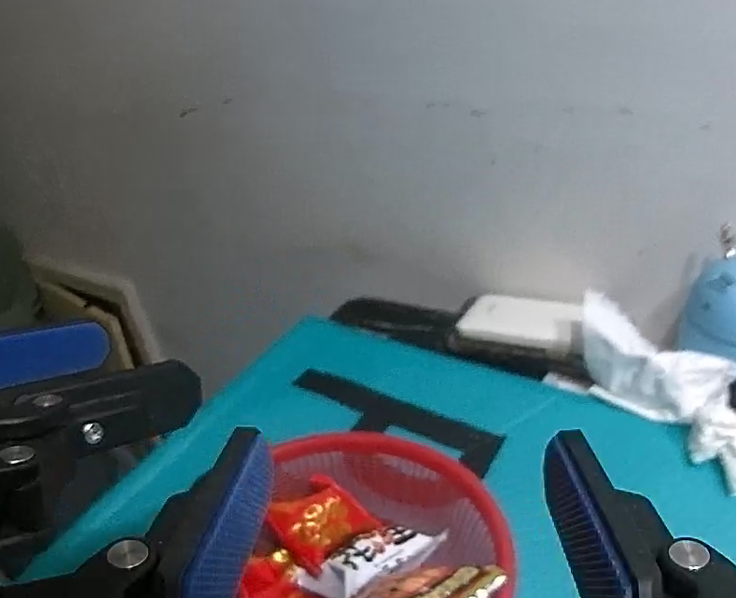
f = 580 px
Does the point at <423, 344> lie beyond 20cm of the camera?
yes
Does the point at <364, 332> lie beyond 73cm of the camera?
no
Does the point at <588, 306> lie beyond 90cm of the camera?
no
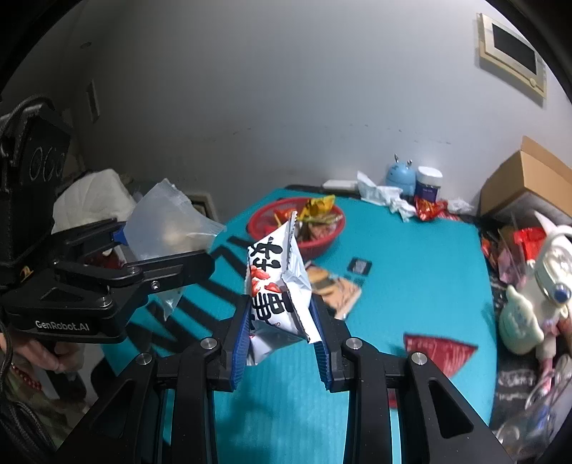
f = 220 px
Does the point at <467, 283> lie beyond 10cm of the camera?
yes
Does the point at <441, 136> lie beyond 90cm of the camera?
no
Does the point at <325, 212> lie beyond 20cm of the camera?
yes
